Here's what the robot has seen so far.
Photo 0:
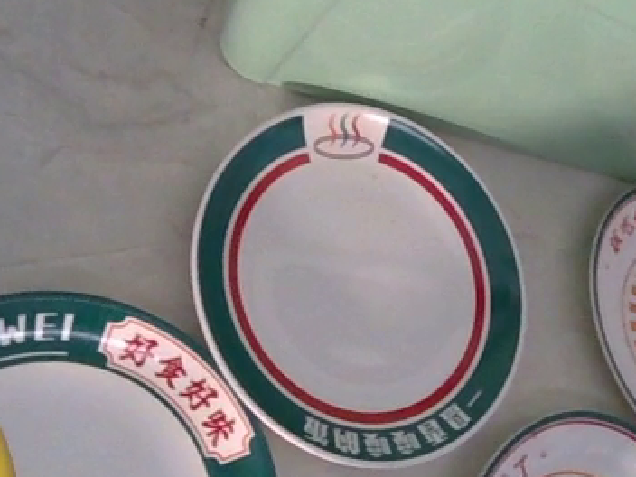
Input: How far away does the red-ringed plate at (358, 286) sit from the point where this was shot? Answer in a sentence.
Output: Relative to the camera, the red-ringed plate at (358, 286) sits at a depth of 0.364 m.
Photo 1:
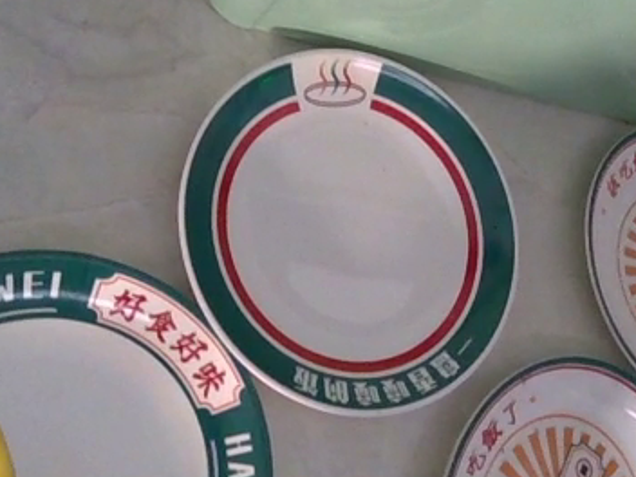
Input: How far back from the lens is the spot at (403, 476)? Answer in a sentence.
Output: The distance from the camera to the spot at (403, 476) is 0.347 m.
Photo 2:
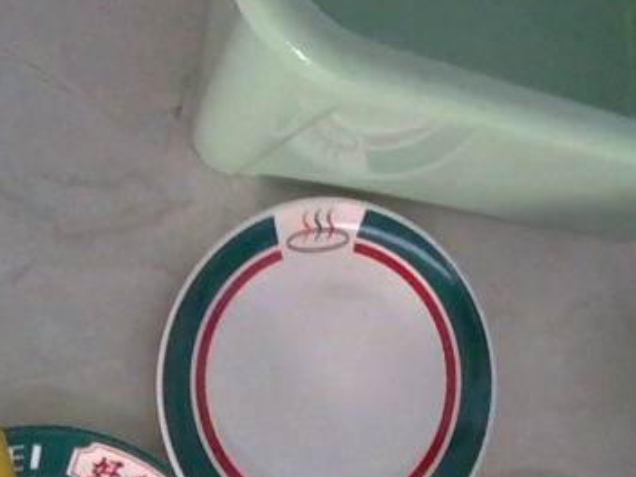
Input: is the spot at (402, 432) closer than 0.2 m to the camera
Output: no
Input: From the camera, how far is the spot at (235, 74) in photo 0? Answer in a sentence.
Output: The distance between the lens and the spot at (235, 74) in photo 0 is 0.372 m.
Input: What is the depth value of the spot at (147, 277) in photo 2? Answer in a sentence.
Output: The estimated depth of the spot at (147, 277) in photo 2 from the camera is 0.353 m.
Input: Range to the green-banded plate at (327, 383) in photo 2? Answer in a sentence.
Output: The green-banded plate at (327, 383) in photo 2 lies at roughly 0.375 m from the camera.
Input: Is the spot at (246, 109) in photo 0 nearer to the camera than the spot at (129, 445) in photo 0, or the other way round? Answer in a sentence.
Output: In the comparison between the spot at (129, 445) in photo 0 and the spot at (246, 109) in photo 0, the closer to the camera is the spot at (129, 445) in photo 0.
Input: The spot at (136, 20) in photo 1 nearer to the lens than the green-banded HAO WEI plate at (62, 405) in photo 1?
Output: no
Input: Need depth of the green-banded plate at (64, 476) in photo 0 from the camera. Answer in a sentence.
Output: The camera depth at the green-banded plate at (64, 476) in photo 0 is 0.286 m.
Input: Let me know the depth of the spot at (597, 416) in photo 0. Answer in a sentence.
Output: The spot at (597, 416) in photo 0 lies at roughly 0.378 m from the camera.
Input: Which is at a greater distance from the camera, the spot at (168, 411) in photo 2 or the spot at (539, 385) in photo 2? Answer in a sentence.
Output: Of the spot at (168, 411) in photo 2 and the spot at (539, 385) in photo 2, the one sitting further away is the spot at (539, 385) in photo 2.
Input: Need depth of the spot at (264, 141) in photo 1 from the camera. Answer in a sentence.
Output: The depth of the spot at (264, 141) in photo 1 is 0.350 m.
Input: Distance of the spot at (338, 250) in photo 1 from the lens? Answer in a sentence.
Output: Seen from the camera, the spot at (338, 250) in photo 1 lies at a depth of 0.357 m.
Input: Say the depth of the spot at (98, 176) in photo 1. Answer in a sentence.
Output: Judging by eye, the spot at (98, 176) in photo 1 is 0.320 m from the camera.
